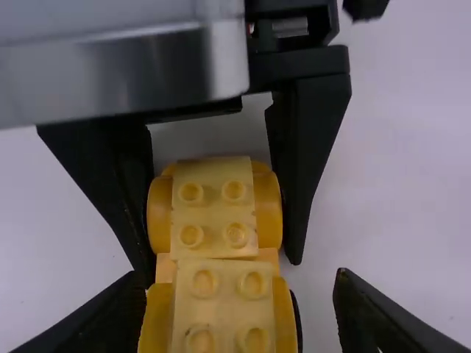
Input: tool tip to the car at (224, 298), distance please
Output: 6 millimeters.
